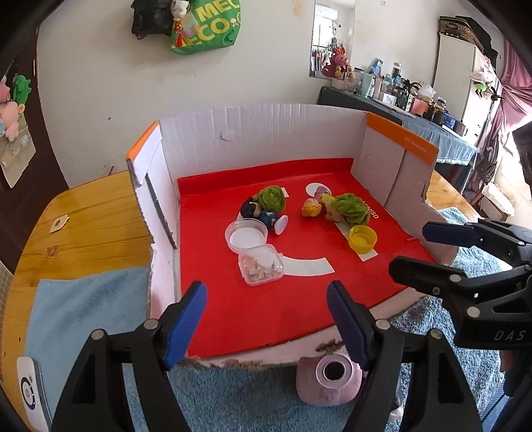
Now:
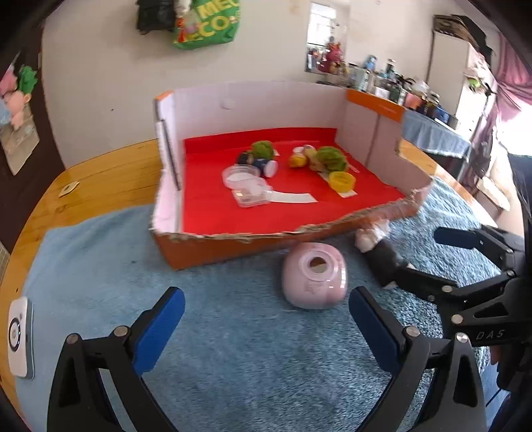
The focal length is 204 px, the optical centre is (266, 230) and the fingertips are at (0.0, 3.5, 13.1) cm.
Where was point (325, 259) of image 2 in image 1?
[342, 363]
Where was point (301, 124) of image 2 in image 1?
[314, 155]
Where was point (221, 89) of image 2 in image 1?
[219, 116]
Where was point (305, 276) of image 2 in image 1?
[320, 384]
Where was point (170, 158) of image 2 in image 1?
[161, 218]
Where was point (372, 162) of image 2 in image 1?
[392, 203]
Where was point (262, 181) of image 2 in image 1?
[272, 247]
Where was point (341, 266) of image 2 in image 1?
[358, 370]
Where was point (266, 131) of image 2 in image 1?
[274, 165]
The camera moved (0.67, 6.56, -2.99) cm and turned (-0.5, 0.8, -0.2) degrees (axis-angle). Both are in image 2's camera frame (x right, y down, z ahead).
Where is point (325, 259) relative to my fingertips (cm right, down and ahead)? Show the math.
In image 1: (342, 363)
Lens distortion: too large to triangulate
Estimated depth ≈ 13.7 cm
Right of the camera = (x − centre x) × depth ÷ focal length = (325 − 266) × 13.7 ÷ 204 = 4.0 cm
Down from the camera = (y − centre y) × depth ÷ focal length = (259 − 230) × 13.7 ÷ 204 = 1.9 cm
Offset = (right, down, depth) − fingertips = (4.0, 1.9, 13.7) − (0.0, 3.5, 13.1) = (4.0, -1.6, 0.6) cm
Between the fingers? maybe
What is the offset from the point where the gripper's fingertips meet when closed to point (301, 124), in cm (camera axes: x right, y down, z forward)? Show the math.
In image 1: (314, 155)
Lens distortion: too large to triangulate
Estimated depth ≈ 29.4 cm
Right of the camera ≈ 5.6 cm
Down from the camera ≈ -17.2 cm
Offset = (right, down, depth) − fingertips = (5.6, -17.2, 29.4) − (0.0, 3.5, 13.1) = (5.6, -20.7, 16.3) cm
Between the fingers? no
